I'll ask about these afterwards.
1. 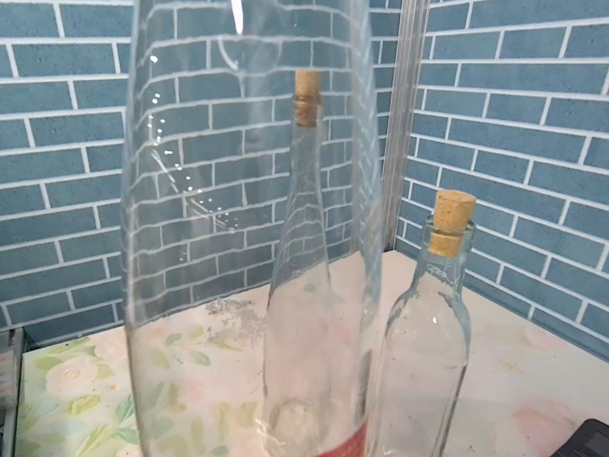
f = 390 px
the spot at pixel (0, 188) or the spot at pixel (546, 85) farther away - the spot at pixel (546, 85)
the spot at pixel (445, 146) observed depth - 76.9cm
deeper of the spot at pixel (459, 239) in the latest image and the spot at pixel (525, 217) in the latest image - the spot at pixel (525, 217) in the latest image
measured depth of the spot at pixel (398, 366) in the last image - 28.3cm
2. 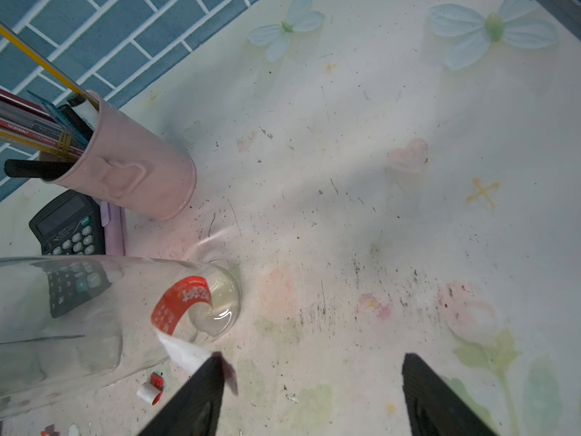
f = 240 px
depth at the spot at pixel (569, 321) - 14.8cm
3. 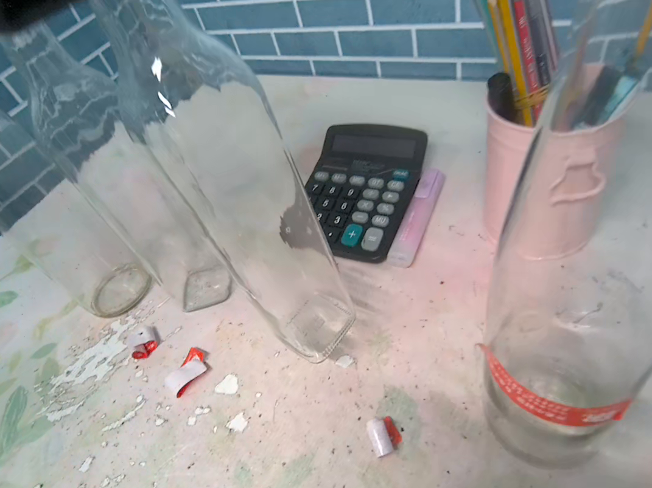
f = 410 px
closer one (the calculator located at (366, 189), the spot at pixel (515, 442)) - the spot at pixel (515, 442)
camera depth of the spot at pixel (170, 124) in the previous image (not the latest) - 41.1cm
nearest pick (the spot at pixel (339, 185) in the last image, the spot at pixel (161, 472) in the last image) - the spot at pixel (161, 472) in the last image
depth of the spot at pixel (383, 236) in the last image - 39.5cm
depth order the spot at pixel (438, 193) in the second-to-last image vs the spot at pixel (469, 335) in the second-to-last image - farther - the spot at pixel (438, 193) in the second-to-last image
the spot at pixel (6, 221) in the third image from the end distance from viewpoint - 48.3cm
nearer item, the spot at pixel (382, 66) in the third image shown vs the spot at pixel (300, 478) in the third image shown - the spot at pixel (300, 478) in the third image shown
